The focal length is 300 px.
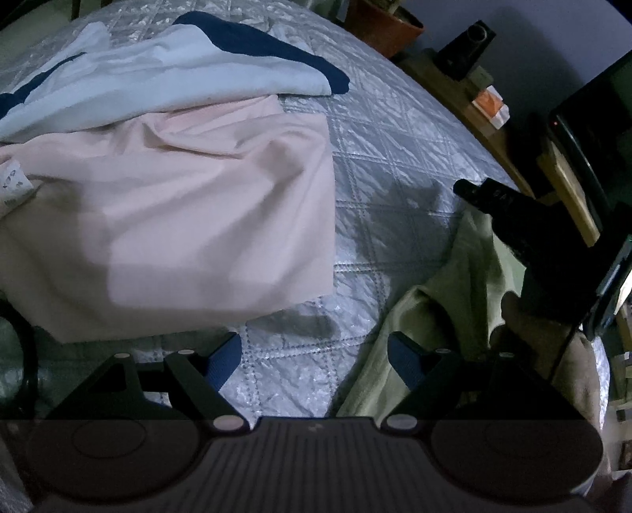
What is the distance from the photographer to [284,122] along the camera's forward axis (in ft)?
0.592

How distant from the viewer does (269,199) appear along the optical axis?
6.95 inches

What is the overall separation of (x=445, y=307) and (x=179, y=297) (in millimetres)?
188

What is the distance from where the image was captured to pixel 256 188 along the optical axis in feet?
0.585

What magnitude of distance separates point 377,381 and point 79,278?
19.1 cm

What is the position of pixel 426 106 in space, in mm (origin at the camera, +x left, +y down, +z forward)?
(-149, -214, 331)

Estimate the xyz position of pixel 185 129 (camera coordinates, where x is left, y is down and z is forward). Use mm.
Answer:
(86, -91, 166)

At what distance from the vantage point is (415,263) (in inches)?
9.17

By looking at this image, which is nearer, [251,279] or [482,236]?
[251,279]

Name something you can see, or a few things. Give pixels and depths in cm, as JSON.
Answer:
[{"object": "quilted bedspread", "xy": [395, 142], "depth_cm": 27.6}, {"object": "pink garment", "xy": [189, 220], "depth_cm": 15.8}, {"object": "green garment", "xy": [446, 292], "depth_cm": 21.9}]

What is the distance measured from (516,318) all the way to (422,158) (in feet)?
0.630

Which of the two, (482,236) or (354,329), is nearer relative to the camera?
(354,329)

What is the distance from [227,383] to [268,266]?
0.071 metres

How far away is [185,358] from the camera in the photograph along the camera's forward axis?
0.297 ft

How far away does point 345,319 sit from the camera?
19.1cm

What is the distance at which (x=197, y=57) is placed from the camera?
18.3 centimetres

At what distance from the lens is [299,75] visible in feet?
0.674

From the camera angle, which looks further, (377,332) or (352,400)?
(377,332)
